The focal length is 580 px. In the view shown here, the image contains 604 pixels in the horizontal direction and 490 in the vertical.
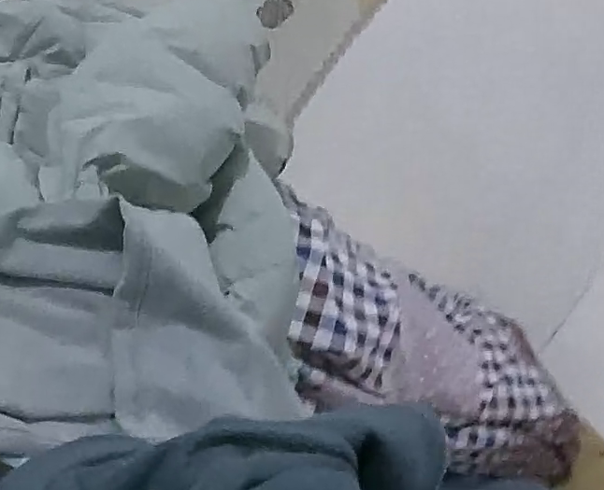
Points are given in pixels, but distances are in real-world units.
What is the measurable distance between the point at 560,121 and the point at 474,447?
0.97 m

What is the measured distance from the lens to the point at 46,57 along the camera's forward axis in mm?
643

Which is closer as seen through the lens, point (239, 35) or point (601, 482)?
point (239, 35)

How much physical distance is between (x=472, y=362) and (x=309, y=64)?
2.471 ft

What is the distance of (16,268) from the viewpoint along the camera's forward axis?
0.43 meters

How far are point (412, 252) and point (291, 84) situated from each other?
52.5cm

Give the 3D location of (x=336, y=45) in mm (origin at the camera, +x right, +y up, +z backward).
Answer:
(97, 481, -1326)

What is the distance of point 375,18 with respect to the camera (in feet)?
4.38

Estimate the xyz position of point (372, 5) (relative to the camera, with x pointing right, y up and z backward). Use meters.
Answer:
(0.193, 0.593, -1.327)

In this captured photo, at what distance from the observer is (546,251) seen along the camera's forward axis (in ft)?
5.32

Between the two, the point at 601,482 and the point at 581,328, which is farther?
the point at 581,328

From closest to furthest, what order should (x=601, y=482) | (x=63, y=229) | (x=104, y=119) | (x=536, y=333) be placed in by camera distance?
(x=63, y=229)
(x=104, y=119)
(x=601, y=482)
(x=536, y=333)

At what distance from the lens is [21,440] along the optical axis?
0.32m

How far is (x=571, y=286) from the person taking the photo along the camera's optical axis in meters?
1.68

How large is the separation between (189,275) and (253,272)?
0.387 feet

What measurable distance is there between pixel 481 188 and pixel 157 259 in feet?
4.02

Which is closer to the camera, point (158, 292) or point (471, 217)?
point (158, 292)

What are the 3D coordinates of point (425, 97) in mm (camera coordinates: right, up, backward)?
(322, 380, -1413)

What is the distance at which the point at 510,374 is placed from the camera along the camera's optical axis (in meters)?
1.15

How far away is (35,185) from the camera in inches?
19.93

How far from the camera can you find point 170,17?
664 millimetres

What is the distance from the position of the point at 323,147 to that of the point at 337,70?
0.19m

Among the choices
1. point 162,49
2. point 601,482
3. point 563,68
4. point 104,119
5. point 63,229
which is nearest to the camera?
point 63,229
